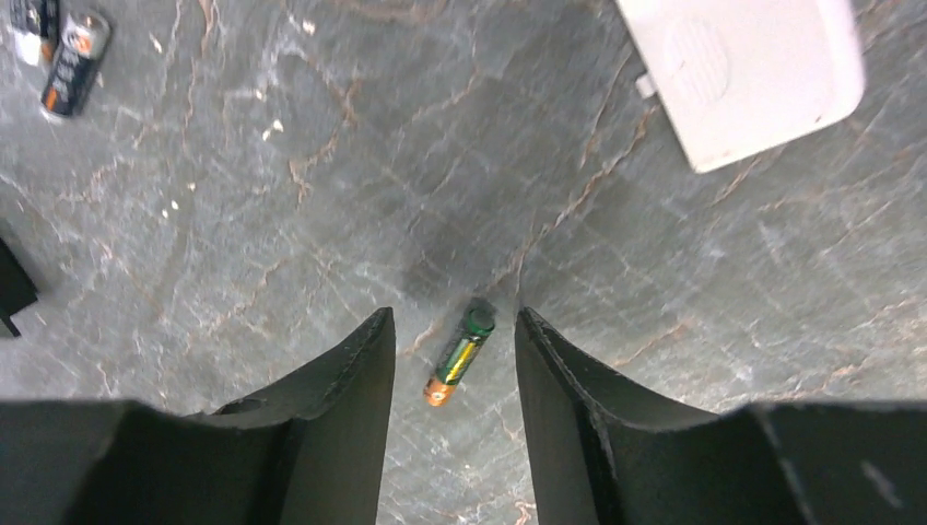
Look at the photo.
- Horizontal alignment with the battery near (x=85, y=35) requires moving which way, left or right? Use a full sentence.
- With respect to the fingers, the battery near (x=85, y=35) is located on the left.
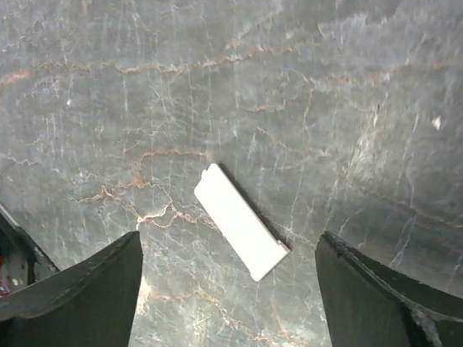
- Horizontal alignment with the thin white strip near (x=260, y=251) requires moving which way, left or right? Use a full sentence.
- With respect to the fingers, the thin white strip near (x=260, y=251) is located on the right.
